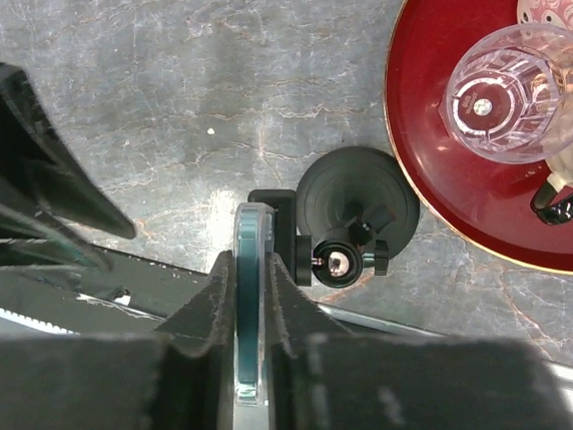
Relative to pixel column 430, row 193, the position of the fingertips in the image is lower.
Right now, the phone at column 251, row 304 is 31 mm from the gripper tips.
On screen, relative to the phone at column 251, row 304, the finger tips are higher.
